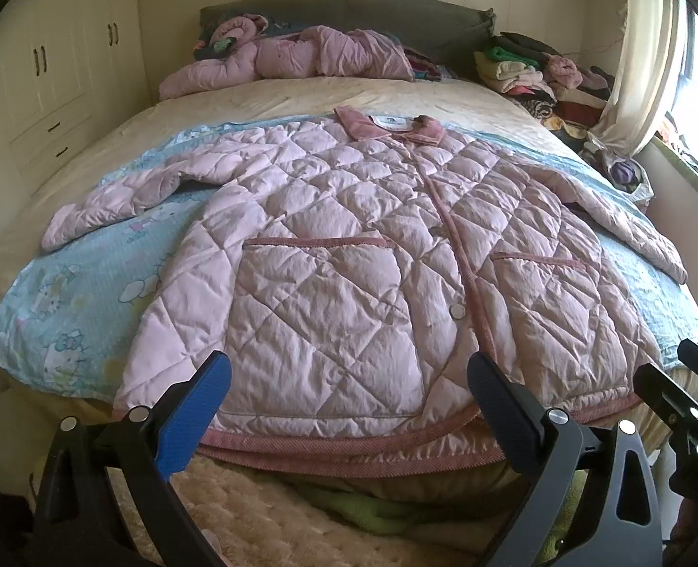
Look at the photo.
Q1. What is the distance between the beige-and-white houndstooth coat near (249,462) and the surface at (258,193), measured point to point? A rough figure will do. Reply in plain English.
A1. I can't see the beige-and-white houndstooth coat here.

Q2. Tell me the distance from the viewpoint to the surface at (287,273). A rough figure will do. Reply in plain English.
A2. Somewhere near 9 inches.

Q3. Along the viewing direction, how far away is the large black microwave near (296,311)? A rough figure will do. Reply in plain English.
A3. No large black microwave in view, so I can't say.

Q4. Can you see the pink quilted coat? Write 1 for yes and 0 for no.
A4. 1

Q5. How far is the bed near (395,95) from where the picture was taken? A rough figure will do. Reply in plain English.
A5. I'd say 35 inches.

